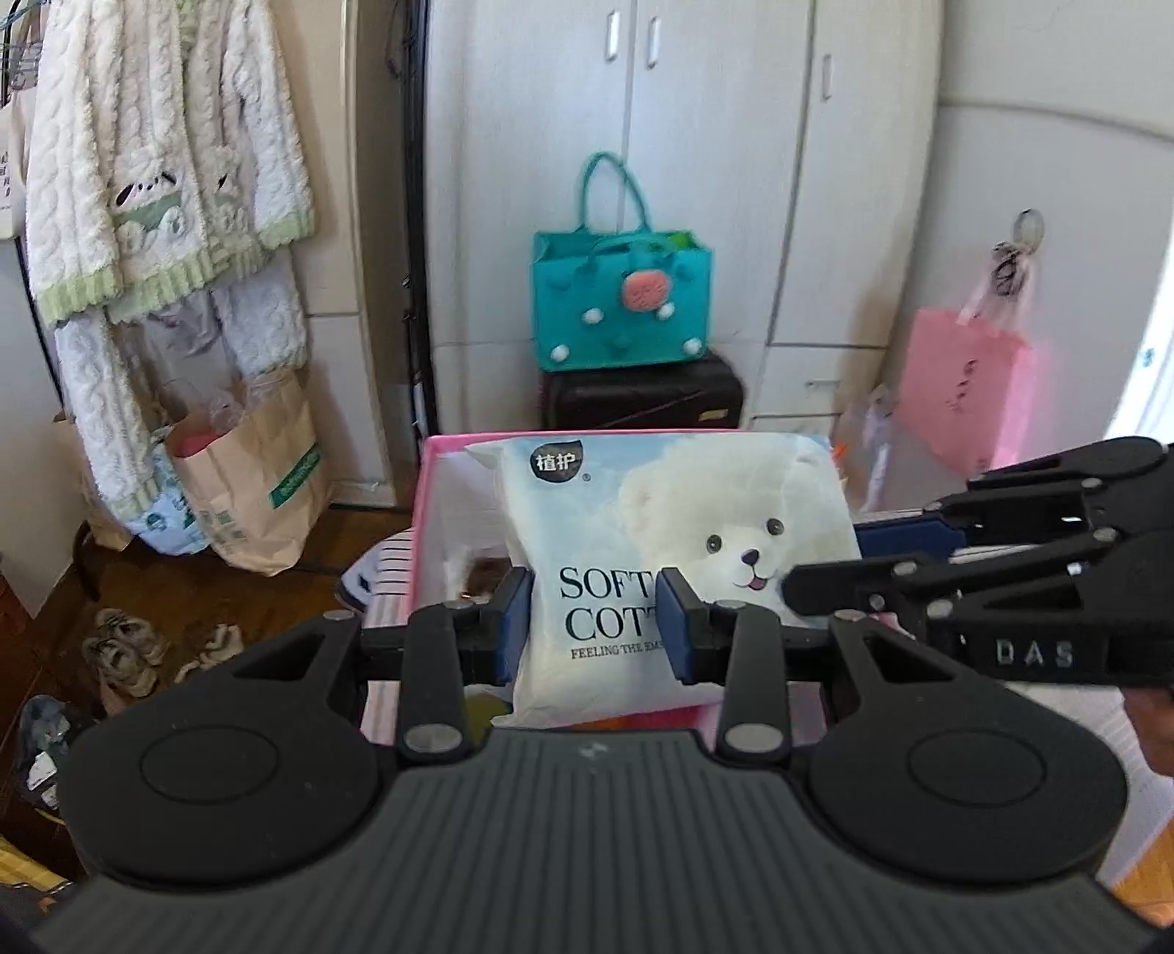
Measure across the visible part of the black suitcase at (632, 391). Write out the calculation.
True span ≈ 34.8 cm
Endpoints: (542, 392), (742, 390)
Span in pixels = √((742 − 542)² + (392 − 390)²) = 200 px
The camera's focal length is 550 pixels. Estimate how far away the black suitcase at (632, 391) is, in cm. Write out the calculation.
Depth = focal length × true span / span in pixels = 550 × 34.8 / 200 = 95.7 cm
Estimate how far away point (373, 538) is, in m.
1.216
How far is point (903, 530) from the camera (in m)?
0.171
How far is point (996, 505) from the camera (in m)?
0.150
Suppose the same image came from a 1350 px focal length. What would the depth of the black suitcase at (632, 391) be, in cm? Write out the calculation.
Depth = focal length × true span / span in pixels = 1350 × 34.8 / 200 = 234.9 cm
